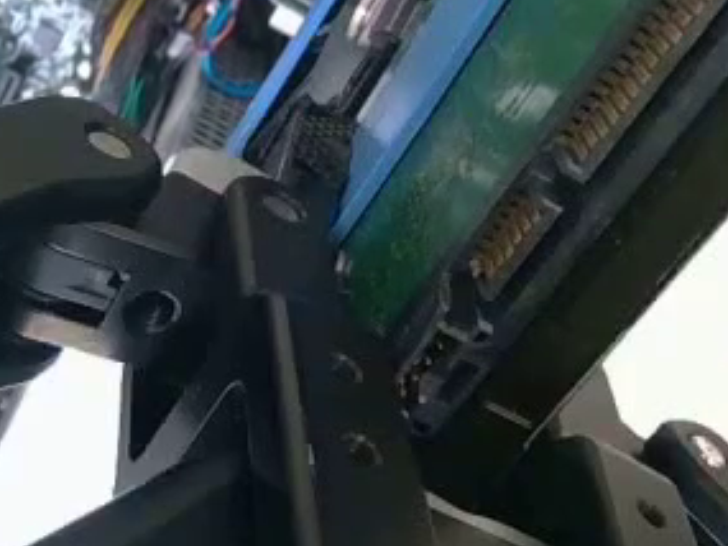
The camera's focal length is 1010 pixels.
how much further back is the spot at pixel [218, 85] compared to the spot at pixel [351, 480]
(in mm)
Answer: 288mm.
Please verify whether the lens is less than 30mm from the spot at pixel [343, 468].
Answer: No.
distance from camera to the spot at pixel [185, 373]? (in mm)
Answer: 110mm.
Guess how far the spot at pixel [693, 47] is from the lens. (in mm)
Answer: 89mm.
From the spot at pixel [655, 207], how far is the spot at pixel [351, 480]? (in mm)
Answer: 38mm.
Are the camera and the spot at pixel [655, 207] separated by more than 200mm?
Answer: No.
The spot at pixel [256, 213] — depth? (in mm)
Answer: 111mm.
